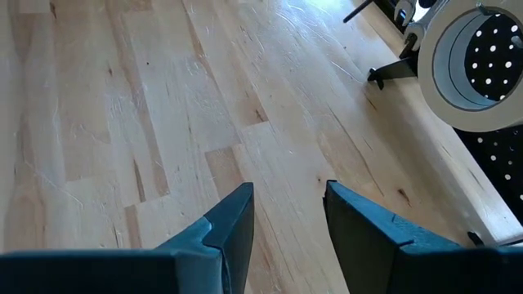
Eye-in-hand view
> Across and up/down, how far is the tape roll from where the TCP is pointing?
(A) left 16.2 cm; up 0.5 cm
(B) right 16.2 cm; up 0.5 cm
(B) right 16.2 cm; up 0.5 cm
> Approach-axis distance from fingertips to the tape roll, please.
(A) 27.2 cm
(B) 12.4 cm
(B) 12.4 cm
